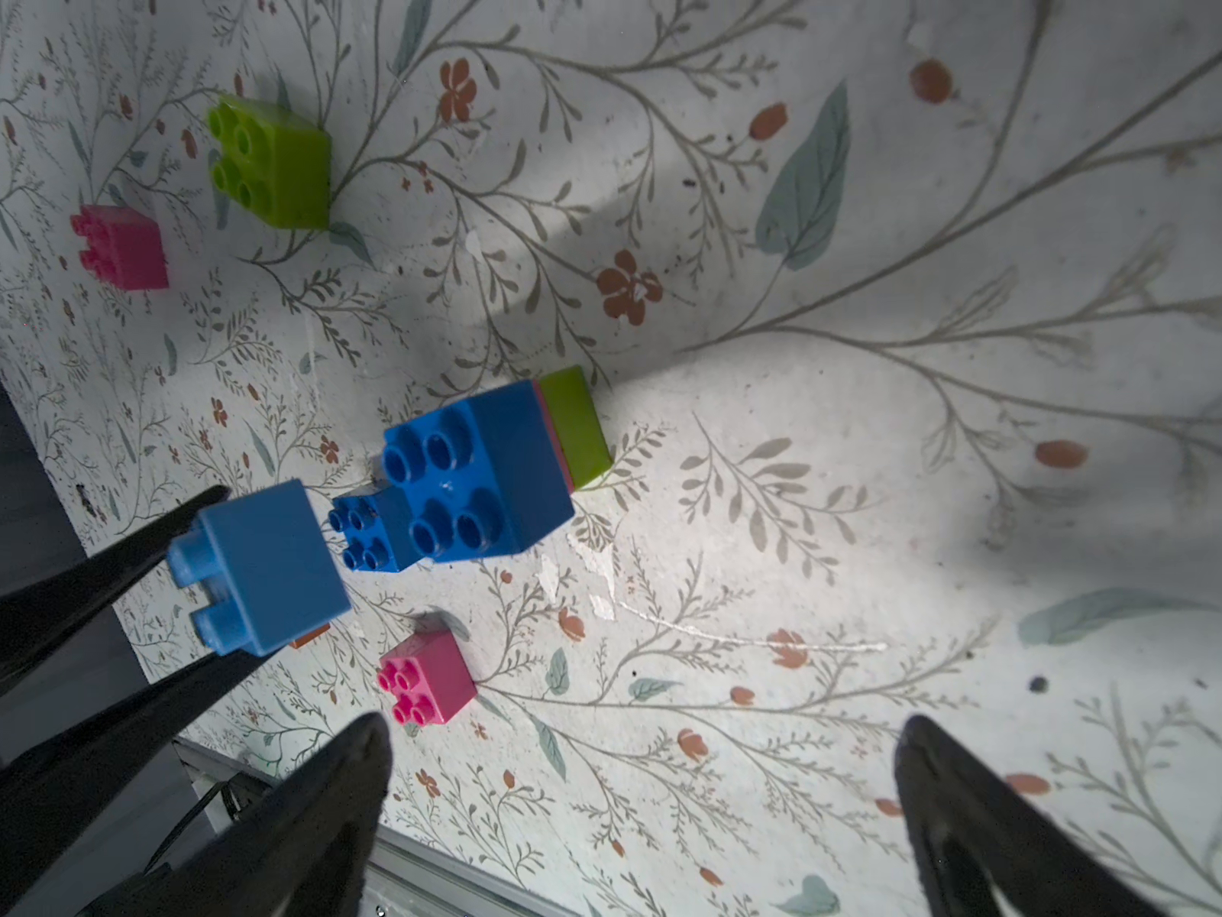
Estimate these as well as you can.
**Question:** which one closer to camera, the lime green plastic brick at pixel [270, 170] or the pink square plastic brick at pixel [123, 256]?
**Answer:** the lime green plastic brick

**Question:** Distance of the pink square plastic brick at pixel [123, 256] relative to the blue square lego brick at pixel [255, 552]?
**Answer:** 252 millimetres

**Question:** What's the depth to the blue square lego brick at pixel [255, 552]?
**Answer:** 111 millimetres

**Question:** open gripper how much for the pink square plastic brick at pixel [123, 256]?
**Answer:** 41 millimetres

